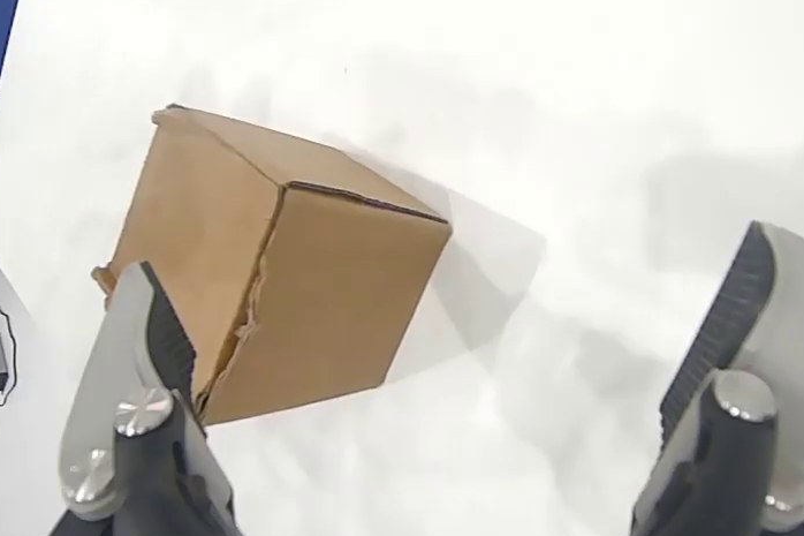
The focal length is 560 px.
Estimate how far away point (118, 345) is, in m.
0.091
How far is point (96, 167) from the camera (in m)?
0.405
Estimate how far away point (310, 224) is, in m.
0.157
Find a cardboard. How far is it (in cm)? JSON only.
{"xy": [296, 265], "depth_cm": 16.0}
